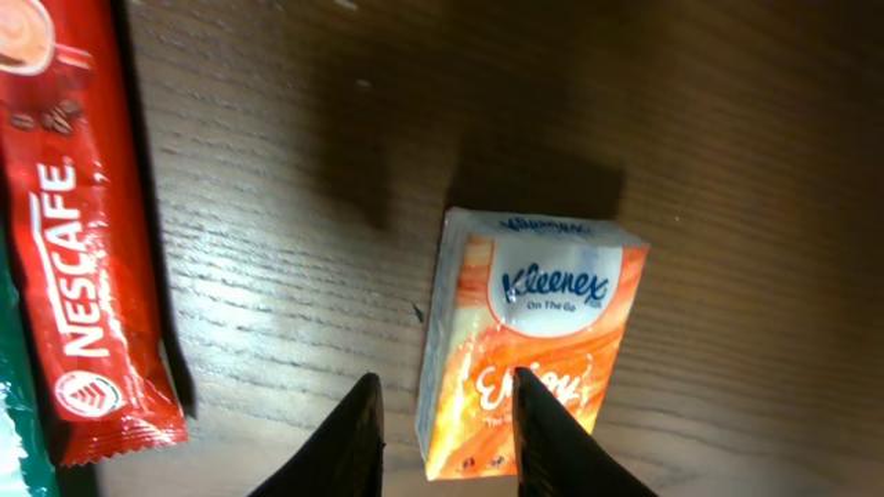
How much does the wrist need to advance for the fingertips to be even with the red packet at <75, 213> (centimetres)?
About 1.9 cm, forward only.

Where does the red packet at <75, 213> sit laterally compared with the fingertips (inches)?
Probably 3.1 in to the left.

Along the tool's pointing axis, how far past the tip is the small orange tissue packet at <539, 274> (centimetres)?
It's 2.4 cm.

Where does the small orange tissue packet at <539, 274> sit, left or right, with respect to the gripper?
That's right.

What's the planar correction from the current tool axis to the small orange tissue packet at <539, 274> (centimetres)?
You'd move 2.4 cm to the right and 2.0 cm up.

